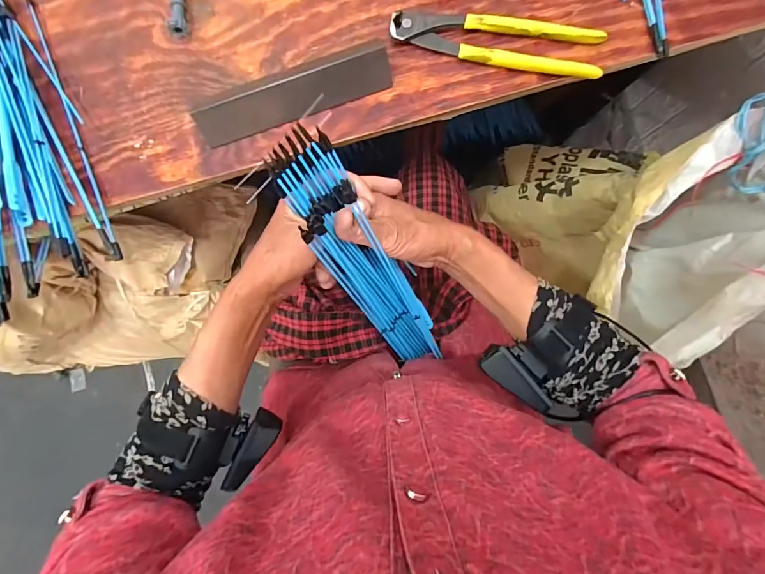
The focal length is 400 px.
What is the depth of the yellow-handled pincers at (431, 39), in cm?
39.1
